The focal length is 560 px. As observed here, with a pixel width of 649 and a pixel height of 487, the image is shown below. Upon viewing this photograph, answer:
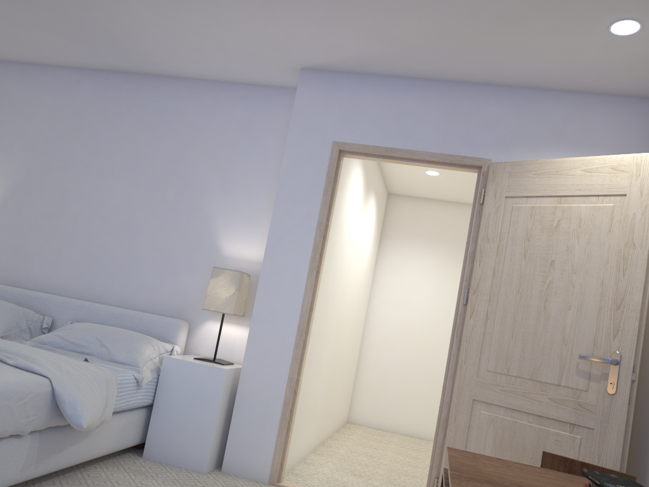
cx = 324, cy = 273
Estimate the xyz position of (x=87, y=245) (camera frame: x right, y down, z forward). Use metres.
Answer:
(-1.69, -0.20, 3.99)

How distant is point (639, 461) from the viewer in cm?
263

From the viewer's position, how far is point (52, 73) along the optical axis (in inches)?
167

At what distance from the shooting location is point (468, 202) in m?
5.91

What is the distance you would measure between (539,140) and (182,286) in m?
2.41

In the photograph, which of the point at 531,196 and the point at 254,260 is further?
the point at 254,260

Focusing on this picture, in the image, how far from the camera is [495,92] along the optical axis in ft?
10.7

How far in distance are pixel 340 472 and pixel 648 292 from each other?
223cm

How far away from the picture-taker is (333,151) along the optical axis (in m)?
3.40

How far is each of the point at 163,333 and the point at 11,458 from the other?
55.2 inches

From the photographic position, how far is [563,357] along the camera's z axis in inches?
106

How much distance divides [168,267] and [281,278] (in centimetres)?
94

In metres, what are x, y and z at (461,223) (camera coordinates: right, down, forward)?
(1.46, -0.53, 5.96)

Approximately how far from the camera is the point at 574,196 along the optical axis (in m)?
2.82

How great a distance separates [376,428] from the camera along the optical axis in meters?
5.84

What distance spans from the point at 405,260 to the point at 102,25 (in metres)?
3.69

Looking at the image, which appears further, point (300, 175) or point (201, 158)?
point (201, 158)

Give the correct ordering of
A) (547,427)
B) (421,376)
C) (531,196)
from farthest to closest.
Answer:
1. (421,376)
2. (531,196)
3. (547,427)

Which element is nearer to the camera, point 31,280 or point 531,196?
point 531,196

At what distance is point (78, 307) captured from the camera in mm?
3748

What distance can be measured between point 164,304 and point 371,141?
1.75 meters

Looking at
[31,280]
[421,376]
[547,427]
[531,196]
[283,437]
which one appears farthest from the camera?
[421,376]

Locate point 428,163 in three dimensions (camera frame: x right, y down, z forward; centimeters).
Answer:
(61, -65, 331)
